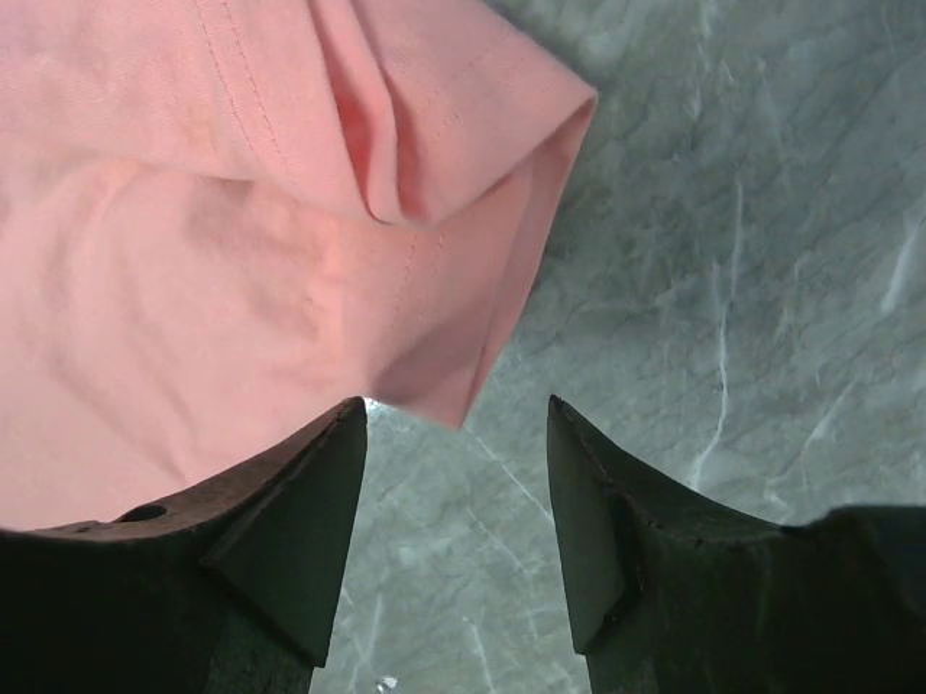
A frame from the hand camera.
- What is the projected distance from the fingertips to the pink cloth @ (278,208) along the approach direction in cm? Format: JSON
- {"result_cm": 5.5}
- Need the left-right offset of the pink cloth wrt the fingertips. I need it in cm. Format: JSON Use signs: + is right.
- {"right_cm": -5.3}
